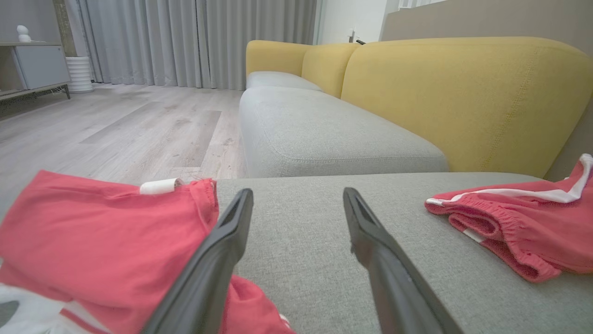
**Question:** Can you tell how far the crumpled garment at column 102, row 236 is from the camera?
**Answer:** 14 cm

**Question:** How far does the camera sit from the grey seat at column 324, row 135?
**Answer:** 62 cm

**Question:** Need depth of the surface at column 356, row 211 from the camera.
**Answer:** 9 cm

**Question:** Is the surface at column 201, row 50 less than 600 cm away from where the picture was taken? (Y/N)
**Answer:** Y

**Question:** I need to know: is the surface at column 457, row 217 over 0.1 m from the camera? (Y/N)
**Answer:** Y

